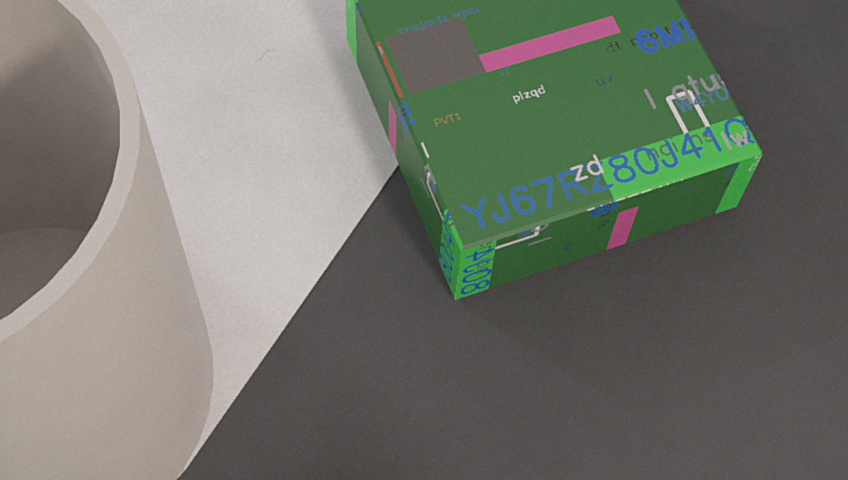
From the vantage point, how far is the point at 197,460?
0.962 feet

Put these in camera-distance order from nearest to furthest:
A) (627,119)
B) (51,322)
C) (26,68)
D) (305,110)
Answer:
1. (51,322)
2. (26,68)
3. (627,119)
4. (305,110)

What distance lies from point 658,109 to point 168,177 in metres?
0.117

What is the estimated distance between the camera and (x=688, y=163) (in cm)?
29.9

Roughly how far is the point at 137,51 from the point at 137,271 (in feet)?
0.442

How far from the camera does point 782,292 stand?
31.5 centimetres

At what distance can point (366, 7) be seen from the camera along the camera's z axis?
315 millimetres

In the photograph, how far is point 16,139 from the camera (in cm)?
27.7

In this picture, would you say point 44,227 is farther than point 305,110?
No

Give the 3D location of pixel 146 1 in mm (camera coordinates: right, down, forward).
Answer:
(-72, -62, 347)

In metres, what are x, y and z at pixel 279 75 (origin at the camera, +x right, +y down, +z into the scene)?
(-0.036, -0.041, 0.338)

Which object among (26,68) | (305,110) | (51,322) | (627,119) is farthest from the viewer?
(305,110)

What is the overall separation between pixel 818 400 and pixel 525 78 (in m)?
0.099

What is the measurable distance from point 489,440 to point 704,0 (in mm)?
135

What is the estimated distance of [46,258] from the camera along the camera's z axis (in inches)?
12.17

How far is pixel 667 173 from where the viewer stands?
0.298 m

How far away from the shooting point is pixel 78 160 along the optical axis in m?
0.279

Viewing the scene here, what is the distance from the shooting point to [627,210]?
302 millimetres

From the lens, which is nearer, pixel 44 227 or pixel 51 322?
pixel 51 322

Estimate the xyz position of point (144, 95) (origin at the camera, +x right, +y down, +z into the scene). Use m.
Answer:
(-0.069, -0.036, 0.334)

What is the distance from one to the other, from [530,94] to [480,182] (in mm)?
26
